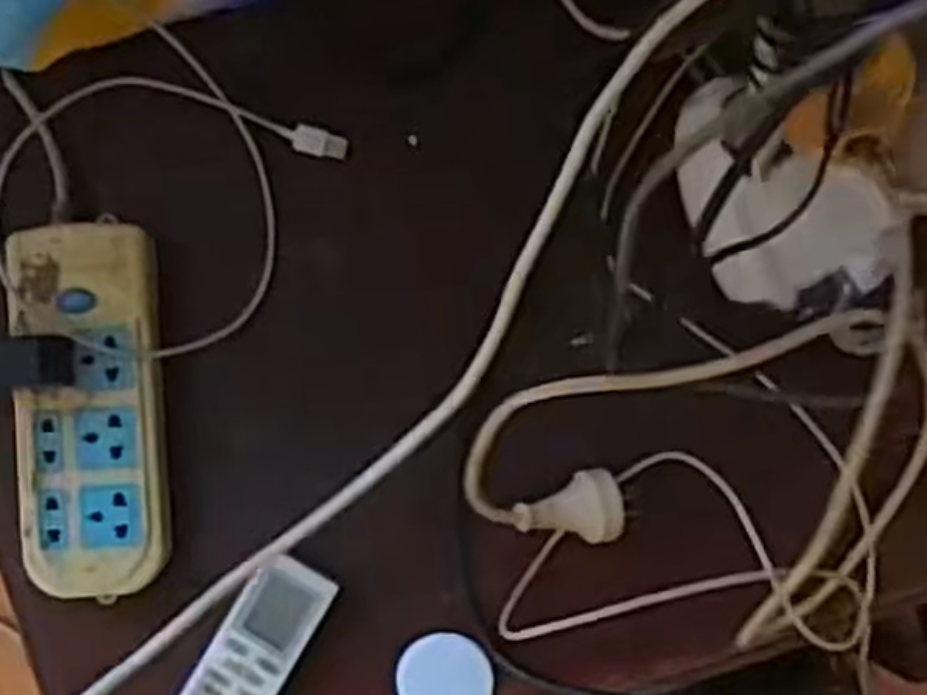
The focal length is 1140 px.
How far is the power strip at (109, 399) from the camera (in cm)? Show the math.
Edges: (80, 223), (99, 603)
Physical span ≈ 20.6 cm
Span in the image = √((99 − 80)² + (603 − 223)²) = 380 px
Distance from the camera = focal length × physical span ÷ span in the image = 1140 × 20.6 ÷ 380 = 61.8 cm
